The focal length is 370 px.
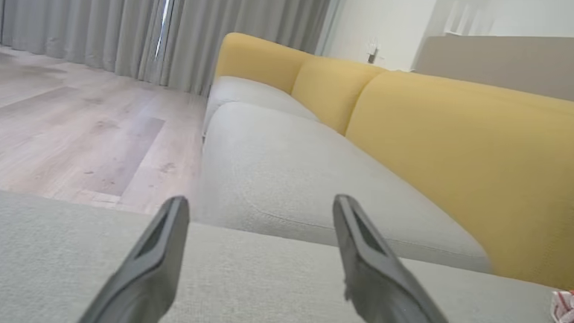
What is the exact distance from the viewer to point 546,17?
155.7 cm

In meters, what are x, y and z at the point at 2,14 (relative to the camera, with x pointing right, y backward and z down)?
(-2.494, -3.000, -1.301)

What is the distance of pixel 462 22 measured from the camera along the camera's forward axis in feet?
5.99

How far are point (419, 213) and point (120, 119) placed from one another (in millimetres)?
1777

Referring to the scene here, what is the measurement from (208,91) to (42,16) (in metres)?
1.59

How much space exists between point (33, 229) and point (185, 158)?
4.662 feet

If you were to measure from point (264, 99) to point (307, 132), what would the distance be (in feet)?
2.18

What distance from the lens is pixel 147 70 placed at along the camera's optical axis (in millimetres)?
3412

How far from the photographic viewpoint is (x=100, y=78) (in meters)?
2.91

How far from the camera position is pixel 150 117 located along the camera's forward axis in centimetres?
223.9

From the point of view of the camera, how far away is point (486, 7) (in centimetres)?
189.3

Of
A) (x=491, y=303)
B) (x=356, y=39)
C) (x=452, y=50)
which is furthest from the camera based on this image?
(x=356, y=39)

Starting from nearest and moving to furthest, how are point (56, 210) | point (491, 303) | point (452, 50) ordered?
point (56, 210)
point (491, 303)
point (452, 50)

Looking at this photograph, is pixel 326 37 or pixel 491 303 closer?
pixel 491 303

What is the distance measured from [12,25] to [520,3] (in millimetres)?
3754

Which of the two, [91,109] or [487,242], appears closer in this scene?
[487,242]

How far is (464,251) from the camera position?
72.6cm

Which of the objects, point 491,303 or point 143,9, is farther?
point 143,9

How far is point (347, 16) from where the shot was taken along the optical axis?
3051 mm

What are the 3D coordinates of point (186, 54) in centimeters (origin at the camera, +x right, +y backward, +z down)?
(-95.8, -344.2, -101.6)

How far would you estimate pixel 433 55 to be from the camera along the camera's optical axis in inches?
70.63

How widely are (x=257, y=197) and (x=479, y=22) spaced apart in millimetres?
1734

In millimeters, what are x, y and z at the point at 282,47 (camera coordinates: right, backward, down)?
(-40, -2838, -875)
